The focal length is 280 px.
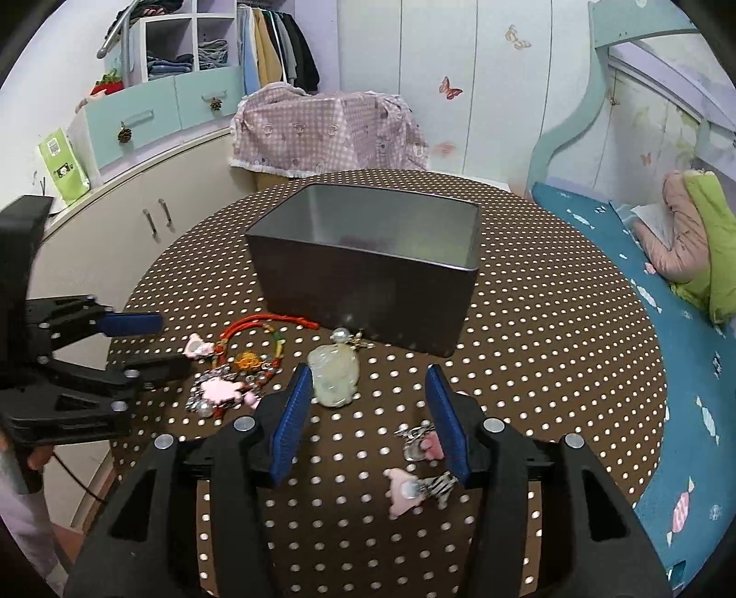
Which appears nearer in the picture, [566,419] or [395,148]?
[566,419]

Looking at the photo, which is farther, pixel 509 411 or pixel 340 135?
pixel 340 135

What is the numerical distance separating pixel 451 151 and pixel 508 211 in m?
1.27

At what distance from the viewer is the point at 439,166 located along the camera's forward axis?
1.45 metres

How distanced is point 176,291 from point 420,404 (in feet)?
0.78

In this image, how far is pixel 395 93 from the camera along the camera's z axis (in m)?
1.24

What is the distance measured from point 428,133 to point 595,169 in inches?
38.45

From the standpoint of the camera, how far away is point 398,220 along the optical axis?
0.17 metres

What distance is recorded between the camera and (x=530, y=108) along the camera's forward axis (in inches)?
40.71

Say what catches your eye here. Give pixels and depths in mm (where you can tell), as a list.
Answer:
- red cord bracelet [241,325]
- blue bed [680,368]
- pale jade pendant [333,375]: 158 mm
- dark metal box [368,272]: 150 mm
- round polka-dot table [552,349]: 174 mm

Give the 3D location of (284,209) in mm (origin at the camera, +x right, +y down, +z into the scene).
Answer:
(-58, -64, 189)

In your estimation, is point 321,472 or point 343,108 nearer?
point 321,472

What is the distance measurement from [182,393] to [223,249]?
0.18 metres

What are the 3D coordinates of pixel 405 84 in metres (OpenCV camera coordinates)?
(0.202, -1.156, 1.197)

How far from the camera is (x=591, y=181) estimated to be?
110.8cm

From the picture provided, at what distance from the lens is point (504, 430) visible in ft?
0.23

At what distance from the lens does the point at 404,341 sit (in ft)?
0.58

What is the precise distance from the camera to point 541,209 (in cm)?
35.8
